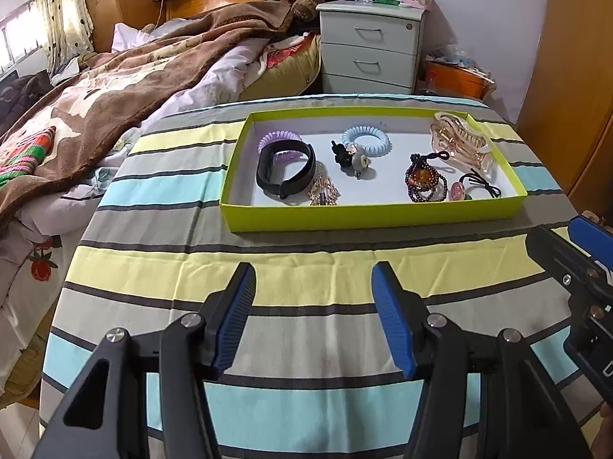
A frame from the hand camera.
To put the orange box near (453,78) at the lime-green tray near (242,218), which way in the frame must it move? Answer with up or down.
down

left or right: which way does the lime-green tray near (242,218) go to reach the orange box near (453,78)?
right

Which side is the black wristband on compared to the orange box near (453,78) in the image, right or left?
left

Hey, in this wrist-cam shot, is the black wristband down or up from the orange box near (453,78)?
down

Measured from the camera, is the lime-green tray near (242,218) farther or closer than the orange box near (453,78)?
closer

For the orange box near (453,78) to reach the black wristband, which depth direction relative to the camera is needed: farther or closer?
closer

